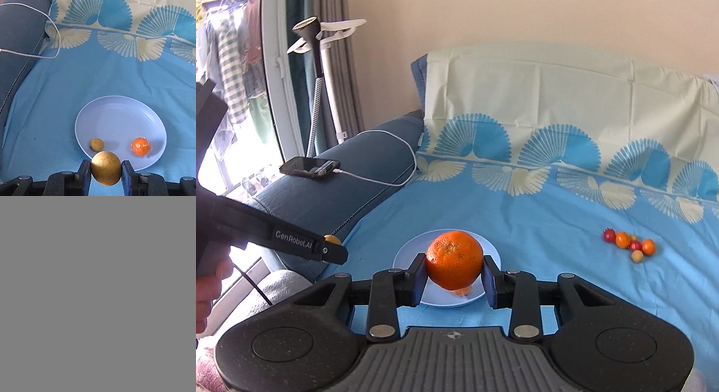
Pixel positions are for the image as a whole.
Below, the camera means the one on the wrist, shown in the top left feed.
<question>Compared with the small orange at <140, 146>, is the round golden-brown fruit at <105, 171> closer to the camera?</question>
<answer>yes</answer>
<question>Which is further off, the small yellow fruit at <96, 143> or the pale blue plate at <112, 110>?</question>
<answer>It's the pale blue plate.</answer>
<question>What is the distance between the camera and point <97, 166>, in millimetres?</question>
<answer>Somewhere near 128 mm.</answer>
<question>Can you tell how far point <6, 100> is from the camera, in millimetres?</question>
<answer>The depth is 403 mm.</answer>
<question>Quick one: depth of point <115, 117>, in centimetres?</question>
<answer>The depth is 43.8 cm.</answer>
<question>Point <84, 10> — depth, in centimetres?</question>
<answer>Somewhere near 67.2 cm.</answer>
